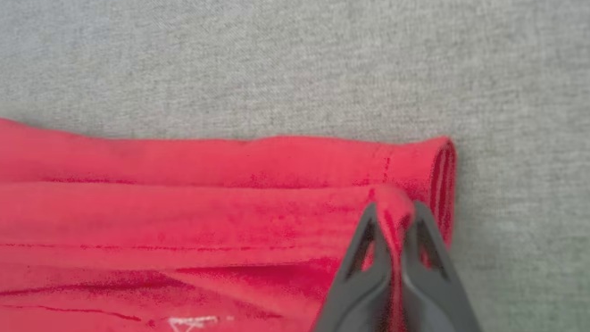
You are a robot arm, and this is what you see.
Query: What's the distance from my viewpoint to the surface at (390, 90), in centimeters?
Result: 13.6 cm
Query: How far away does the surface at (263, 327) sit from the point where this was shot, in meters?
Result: 0.140 m
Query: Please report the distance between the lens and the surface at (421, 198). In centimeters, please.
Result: 11.5 cm
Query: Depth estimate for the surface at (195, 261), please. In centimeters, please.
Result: 15.1 cm
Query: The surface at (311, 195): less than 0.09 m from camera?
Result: no
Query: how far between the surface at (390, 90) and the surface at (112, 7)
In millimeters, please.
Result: 145 mm
